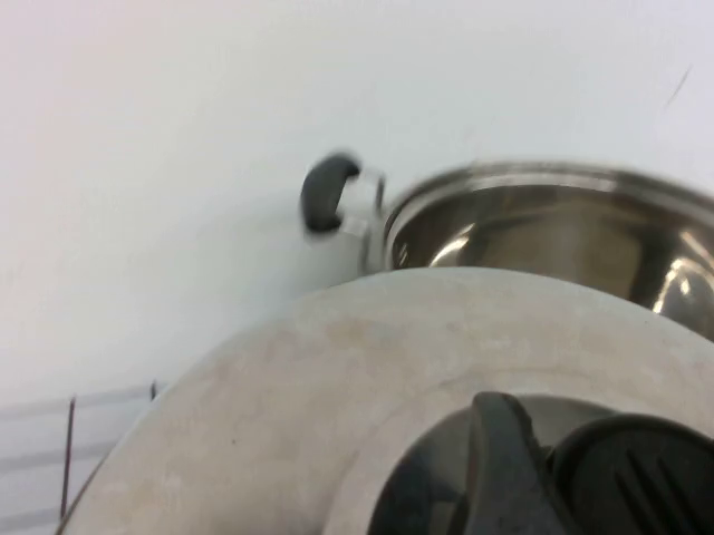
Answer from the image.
**Question:** How far from the camera would you say the pot at [536, 213] is (centimetres)?
**Answer:** 45.0 centimetres

**Question:** How far from the camera would you say pixel [581, 113] is (centimetres)?
**Answer:** 46.2 centimetres

**Question:** How far from the camera would you say pixel [190, 147] is (centimetres)?
**Answer:** 39.3 centimetres

**Question:** How far from the camera would you say pixel [297, 237] is (centimetres)?
**Answer:** 45.1 centimetres

**Question:** How far from the camera would you say pixel [71, 213] is (centimetres)?
**Answer:** 39.4 centimetres

